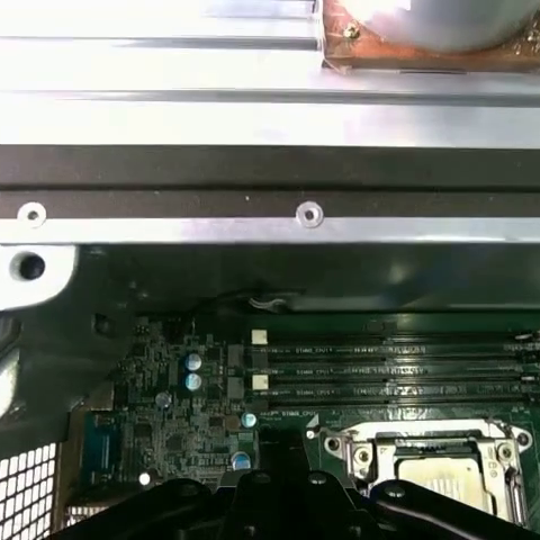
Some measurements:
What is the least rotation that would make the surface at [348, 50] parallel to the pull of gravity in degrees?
around 83 degrees
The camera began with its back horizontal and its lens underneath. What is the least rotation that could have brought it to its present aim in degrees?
around 14 degrees
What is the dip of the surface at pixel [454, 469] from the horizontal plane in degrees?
around 1 degree
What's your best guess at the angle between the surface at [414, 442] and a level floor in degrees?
around 22 degrees
